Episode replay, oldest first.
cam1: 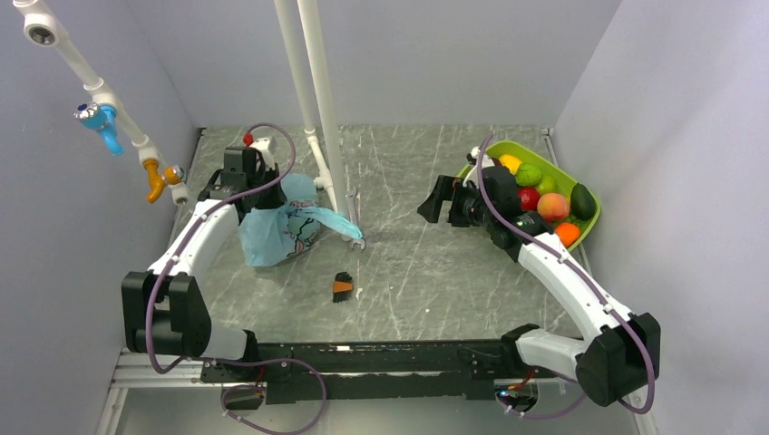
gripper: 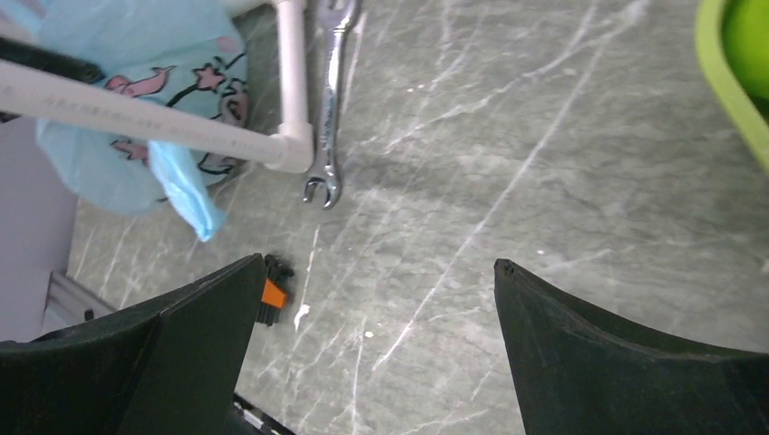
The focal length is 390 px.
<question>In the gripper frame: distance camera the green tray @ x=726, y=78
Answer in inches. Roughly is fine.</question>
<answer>7 inches from the camera.</answer>
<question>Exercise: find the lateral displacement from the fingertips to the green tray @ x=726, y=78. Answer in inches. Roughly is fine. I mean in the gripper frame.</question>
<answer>It's 6 inches to the right.</answer>
